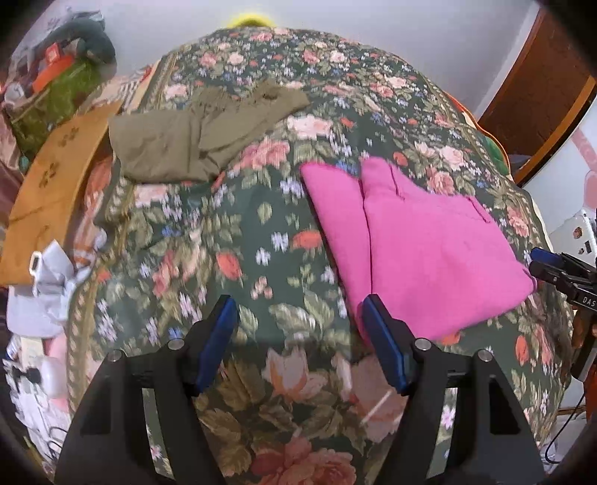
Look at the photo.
The camera is separated from point [426, 332] by 128 mm.
Point [230, 134] lies at roughly 315 mm from the camera.
Going straight from point [339, 155] to point [139, 246] covers 270 mm.
Of point [339, 155] and point [251, 310], the shallower in depth is point [251, 310].
